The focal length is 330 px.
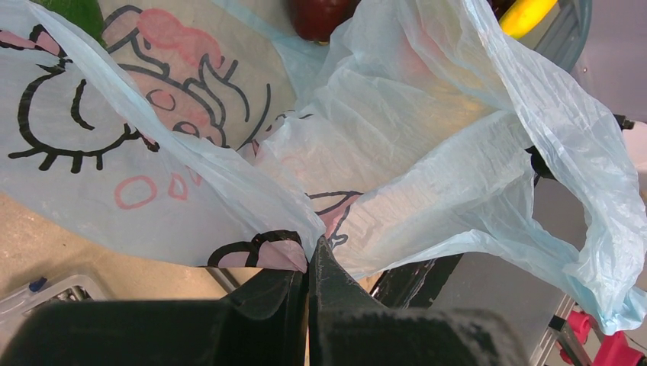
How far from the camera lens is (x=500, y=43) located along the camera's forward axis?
15.0 cm

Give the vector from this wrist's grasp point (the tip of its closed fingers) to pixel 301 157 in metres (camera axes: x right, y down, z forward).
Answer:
(-0.007, -0.041, 0.040)

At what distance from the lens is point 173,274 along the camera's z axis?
29.3 centimetres

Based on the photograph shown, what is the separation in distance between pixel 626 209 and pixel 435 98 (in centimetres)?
10.8

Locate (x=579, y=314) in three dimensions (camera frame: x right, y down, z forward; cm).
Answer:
(60.4, 30.9, 77.9)

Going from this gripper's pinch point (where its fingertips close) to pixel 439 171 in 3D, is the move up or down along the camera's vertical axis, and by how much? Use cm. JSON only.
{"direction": "up", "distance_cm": 3.3}

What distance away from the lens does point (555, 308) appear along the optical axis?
2.399ft

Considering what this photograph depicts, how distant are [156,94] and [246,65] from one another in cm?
8.0

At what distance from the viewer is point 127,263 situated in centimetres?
27.2

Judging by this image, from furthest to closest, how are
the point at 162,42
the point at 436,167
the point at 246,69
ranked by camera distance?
the point at 246,69 > the point at 162,42 > the point at 436,167

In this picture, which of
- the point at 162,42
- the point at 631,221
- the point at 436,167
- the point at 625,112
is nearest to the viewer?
the point at 631,221

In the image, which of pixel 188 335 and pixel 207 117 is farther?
pixel 207 117

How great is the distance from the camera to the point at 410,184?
183mm

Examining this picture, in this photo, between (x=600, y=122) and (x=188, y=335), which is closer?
(x=188, y=335)

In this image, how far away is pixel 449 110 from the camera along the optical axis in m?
0.197

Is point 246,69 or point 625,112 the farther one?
point 625,112

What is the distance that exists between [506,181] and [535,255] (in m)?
0.041

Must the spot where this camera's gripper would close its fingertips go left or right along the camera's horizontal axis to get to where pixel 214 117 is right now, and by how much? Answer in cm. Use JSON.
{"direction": "left", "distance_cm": 9.3}

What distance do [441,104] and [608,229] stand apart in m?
0.105

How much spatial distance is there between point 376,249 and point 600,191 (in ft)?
0.344

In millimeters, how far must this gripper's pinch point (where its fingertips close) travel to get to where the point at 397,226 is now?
58

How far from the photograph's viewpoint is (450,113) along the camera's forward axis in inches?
7.77

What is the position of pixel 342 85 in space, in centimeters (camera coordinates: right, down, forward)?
(0.9, -6.7, 21.6)

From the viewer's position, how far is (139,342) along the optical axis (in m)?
0.031

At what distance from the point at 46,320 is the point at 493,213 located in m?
0.194

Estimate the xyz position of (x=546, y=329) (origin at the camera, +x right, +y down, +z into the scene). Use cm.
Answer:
(48.5, 31.8, 72.0)

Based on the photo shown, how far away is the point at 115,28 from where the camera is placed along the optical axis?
242 mm
